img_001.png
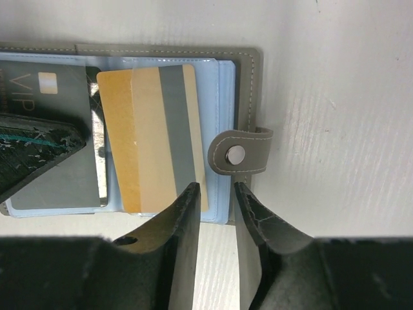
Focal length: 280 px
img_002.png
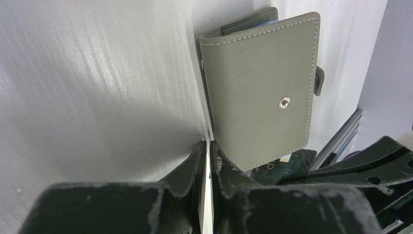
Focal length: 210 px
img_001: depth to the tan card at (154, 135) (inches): 6.2
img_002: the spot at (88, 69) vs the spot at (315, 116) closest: spot at (88, 69)
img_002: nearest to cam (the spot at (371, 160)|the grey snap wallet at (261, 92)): grey snap wallet at (261, 92)
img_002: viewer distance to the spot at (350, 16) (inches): 11.1
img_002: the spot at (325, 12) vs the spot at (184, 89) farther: spot at (325, 12)
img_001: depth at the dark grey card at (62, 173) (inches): 6.5
